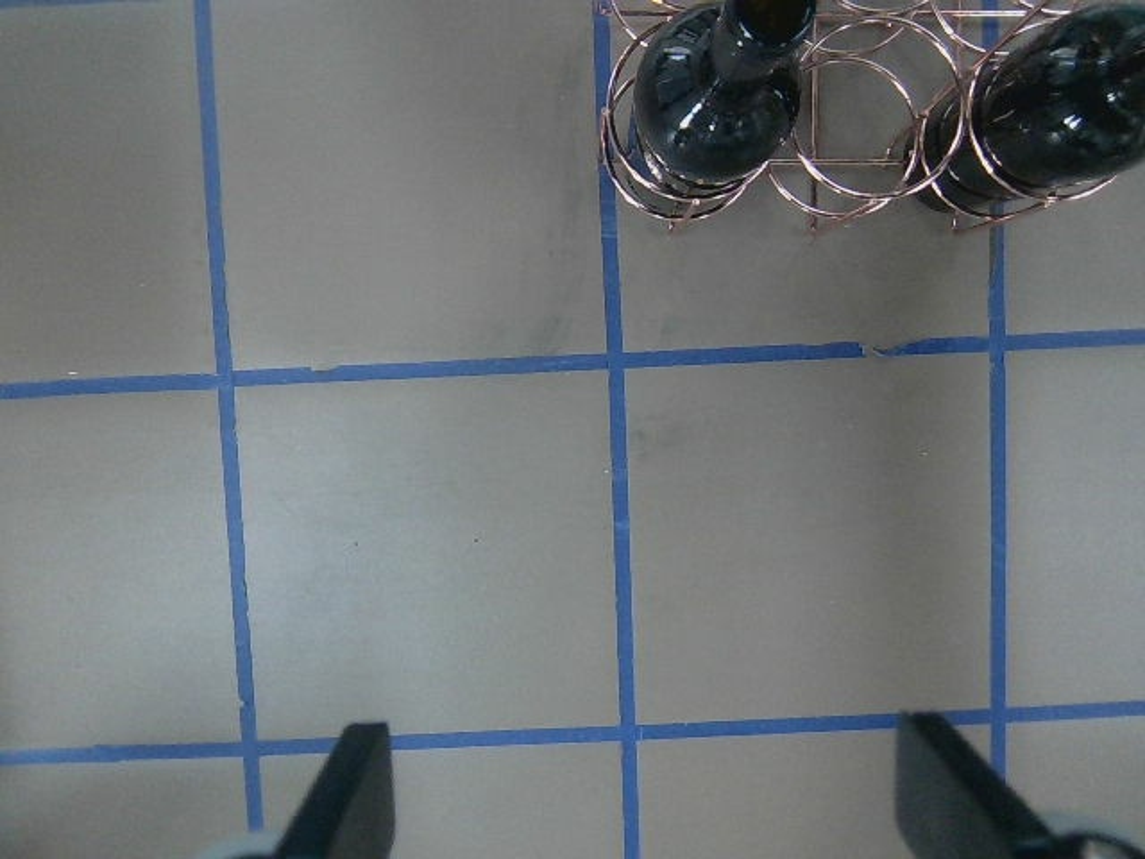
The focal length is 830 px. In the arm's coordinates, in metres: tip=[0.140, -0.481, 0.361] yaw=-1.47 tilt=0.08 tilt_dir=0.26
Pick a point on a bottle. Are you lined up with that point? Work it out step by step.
Bottle: pixel (718, 76)
Spot straight below the gripper: (605, 511)
Offset right in the picture ≈ 0.042 m
Offset up in the picture ≈ 0.189 m
Picture right, in the arm's axes = (cos(yaw), sin(yaw)) = (cos(-1.47), sin(-1.47)) = (0.101, -0.995)
Picture up, in the arm's axes = (-sin(yaw), cos(yaw)) = (0.995, 0.101)
Move = offset right × picture right + offset up × picture up = 0.042 × (0.101, -0.995) + 0.189 × (0.995, 0.101) = (0.192, -0.023) m
New position = tip + move = (0.140, -0.481) + (0.192, -0.023) = (0.332, -0.504) m
Distance to move = √(0.192² + (-0.023)²) = 0.193 m
Lined up (within 0.02 m)? 0.193 ≥ 0.02, so no
